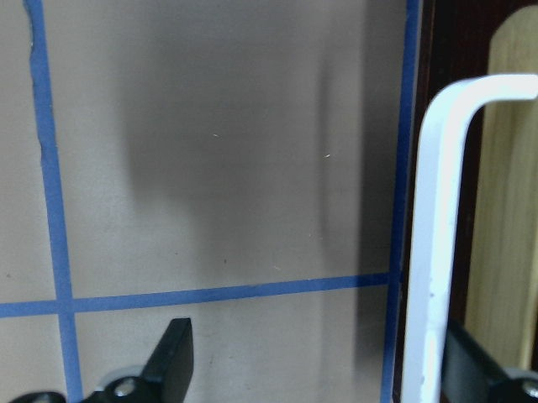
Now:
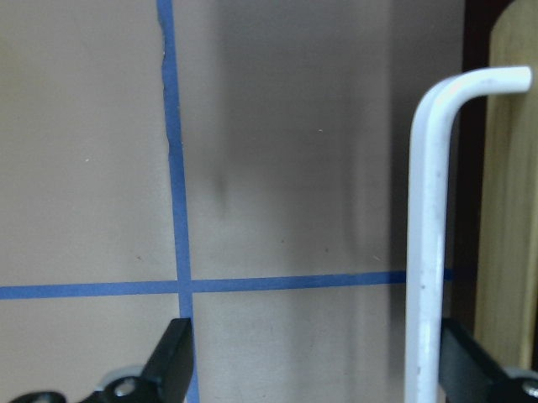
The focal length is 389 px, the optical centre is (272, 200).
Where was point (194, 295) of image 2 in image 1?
[77, 315]
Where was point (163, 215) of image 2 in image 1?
[37, 227]
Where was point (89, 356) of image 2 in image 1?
out of view
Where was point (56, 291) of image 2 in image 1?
out of view
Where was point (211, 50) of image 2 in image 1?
[89, 44]
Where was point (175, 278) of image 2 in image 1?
[53, 297]
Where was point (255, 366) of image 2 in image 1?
hidden
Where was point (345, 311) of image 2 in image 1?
[246, 322]
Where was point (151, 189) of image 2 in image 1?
[21, 198]
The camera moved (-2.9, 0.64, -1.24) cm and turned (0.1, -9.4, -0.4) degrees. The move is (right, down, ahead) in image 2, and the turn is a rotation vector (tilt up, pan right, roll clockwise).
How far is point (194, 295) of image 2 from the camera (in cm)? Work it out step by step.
Same point in image 1: (77, 315)
Lens distortion: small
Corrected for the turn = (77, 315) rotated by (-0.1, 9.4, 0.4) degrees = (151, 307)
Shift in x = 151 - 194 = -43 px
Pixels from centre = 151 - 272 = -121 px
Depth = (focal length × move right - pixels from centre × move ahead) / shift = (389 × (-2.9) - (-121) × (-1.24)) / (-43) = (-1128.1 - 150.04) / (-43) = -1278.14 / (-43) = 29.7 cm
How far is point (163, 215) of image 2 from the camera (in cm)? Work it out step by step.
Same point in image 1: (37, 227)
Lens distortion: small
Corrected for the turn = (37, 227) rotated by (-0.1, 9.4, 0.4) degrees = (117, 224)
Shift in x = 117 - 163 = -46 px
Pixels from centre = 117 - 272 = -155 px
Depth = (focal length × move right - pixels from centre × move ahead) / shift = (389 × (-2.9) - (-155) × (-1.24)) / (-46) = (-1128.1 - 192.2) / (-46) = -1320.3 / (-46) = 28.7 cm
